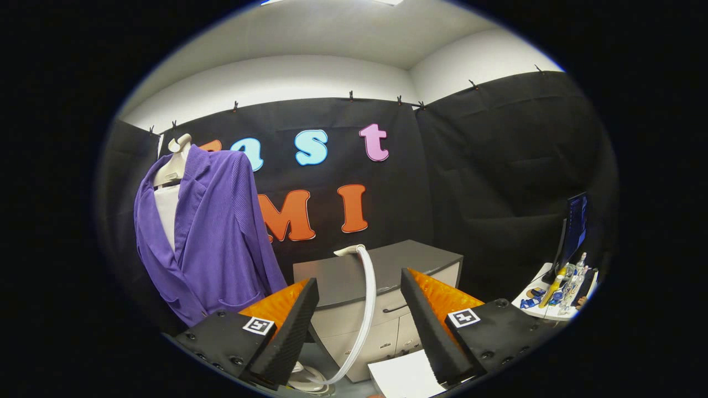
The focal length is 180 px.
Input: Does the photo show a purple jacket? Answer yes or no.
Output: Yes
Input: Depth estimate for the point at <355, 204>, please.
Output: About 45.0 inches
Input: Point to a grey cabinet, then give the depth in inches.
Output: <381, 276>, 18.9 inches
